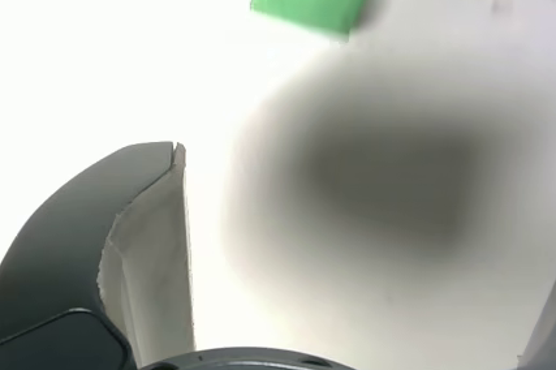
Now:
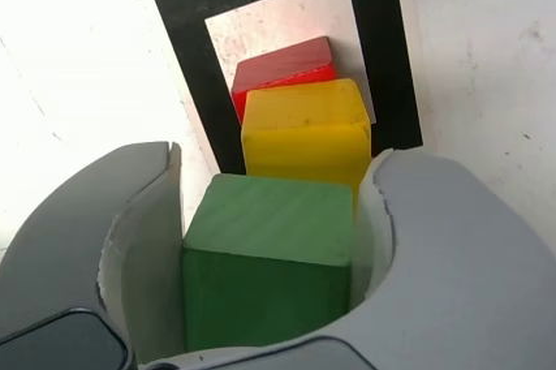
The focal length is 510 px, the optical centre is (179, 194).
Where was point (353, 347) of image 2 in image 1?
on the gripper
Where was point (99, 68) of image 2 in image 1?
out of view
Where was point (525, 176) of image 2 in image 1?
out of view
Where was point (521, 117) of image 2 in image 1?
out of view
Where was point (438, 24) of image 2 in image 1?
out of view
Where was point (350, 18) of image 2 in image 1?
out of view
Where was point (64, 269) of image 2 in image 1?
on the gripper
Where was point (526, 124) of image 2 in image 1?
out of view
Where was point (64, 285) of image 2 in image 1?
on the gripper
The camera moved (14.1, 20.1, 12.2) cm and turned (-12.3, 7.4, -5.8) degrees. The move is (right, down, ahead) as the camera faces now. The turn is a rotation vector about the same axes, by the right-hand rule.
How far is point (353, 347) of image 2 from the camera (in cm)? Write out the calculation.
In image 1: it moves with the camera, so can't triangulate
Depth ≈ 6.1 cm
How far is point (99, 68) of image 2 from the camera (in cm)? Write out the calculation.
In image 1: out of view, so can't triangulate
Depth ≈ 24.5 cm
